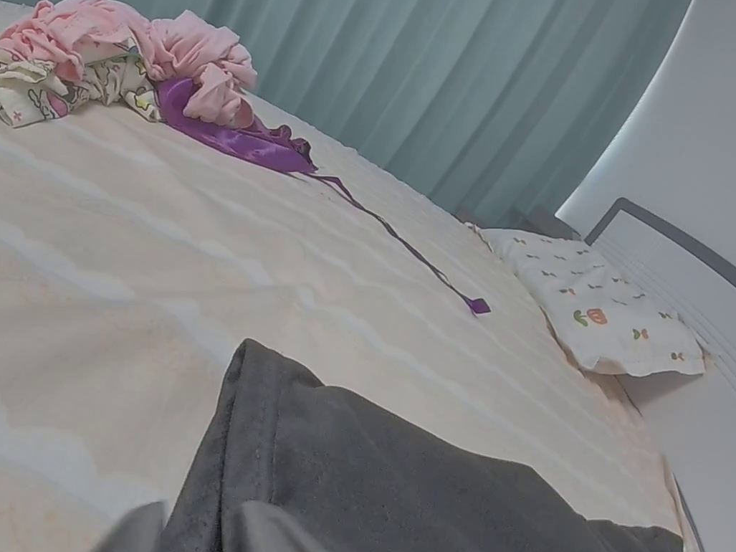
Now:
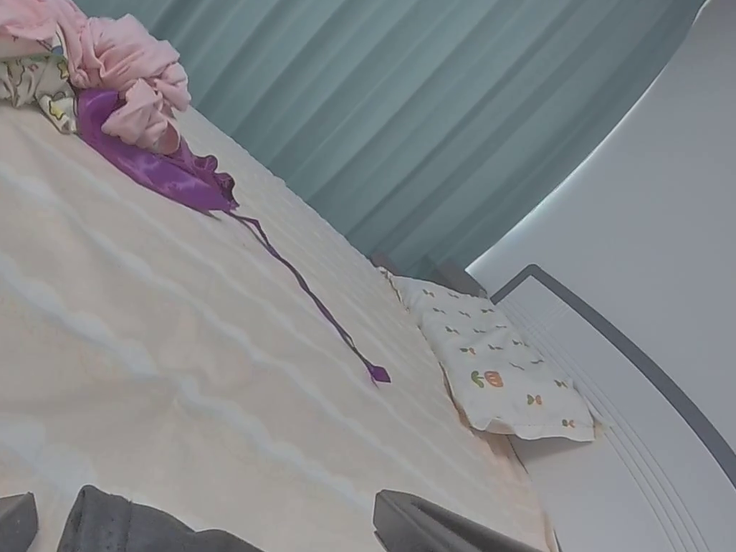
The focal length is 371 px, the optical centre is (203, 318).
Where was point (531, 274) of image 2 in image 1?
[621, 208]
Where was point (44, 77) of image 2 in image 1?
[125, 76]
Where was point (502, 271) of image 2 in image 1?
[591, 210]
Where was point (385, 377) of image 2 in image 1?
[485, 308]
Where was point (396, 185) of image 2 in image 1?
[469, 137]
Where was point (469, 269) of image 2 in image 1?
[558, 214]
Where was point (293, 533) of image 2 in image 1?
[416, 416]
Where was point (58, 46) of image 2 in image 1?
[133, 46]
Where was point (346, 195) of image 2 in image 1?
[421, 155]
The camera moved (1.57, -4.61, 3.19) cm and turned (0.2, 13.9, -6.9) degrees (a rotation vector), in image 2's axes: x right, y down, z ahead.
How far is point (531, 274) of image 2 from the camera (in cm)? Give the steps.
Match in image 1: (621, 208)
Lens distortion: too large to triangulate
Depth by eye ≈ 107.2 cm
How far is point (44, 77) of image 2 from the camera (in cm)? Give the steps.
Match in image 1: (125, 76)
Lens distortion: too large to triangulate
Depth by eye ≈ 29.7 cm
